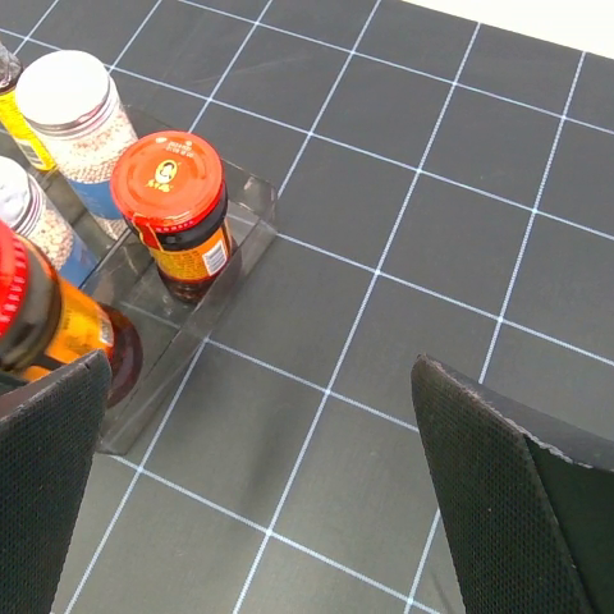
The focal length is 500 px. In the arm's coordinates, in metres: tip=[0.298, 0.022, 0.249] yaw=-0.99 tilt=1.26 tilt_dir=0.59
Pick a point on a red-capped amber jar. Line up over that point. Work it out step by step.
Red-capped amber jar: pixel (168, 186)
Where the gripper would land: (271, 452)
Offset right in the picture ≈ -0.058 m
Offset up in the picture ≈ 0.132 m
Picture right, in the arm's axes = (cos(yaw), sin(yaw)) = (cos(-0.99), sin(-0.99)) = (0.549, -0.836)
Picture up, in the arm's axes = (-sin(yaw), cos(yaw)) = (0.836, 0.549)
Move = offset right × picture right + offset up × picture up = -0.058 × (0.549, -0.836) + 0.132 × (0.836, 0.549) = (0.079, 0.121) m
Target = tip + move = (0.298, 0.022) + (0.079, 0.121) = (0.377, 0.143) m
Length of the move = √(0.079² + 0.121²) = 0.145 m
Lined up already (within 0.02 m)? 0.145 ≥ 0.02, so no
